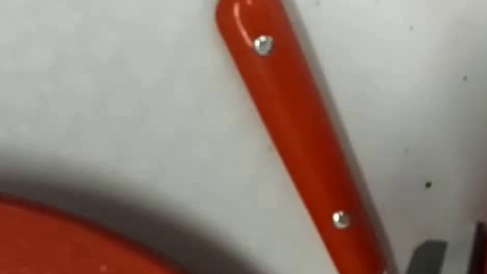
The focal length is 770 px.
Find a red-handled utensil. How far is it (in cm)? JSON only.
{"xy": [306, 132], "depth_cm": 19.8}
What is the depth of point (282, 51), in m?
0.19
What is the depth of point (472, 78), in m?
0.21
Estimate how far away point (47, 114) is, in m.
0.20
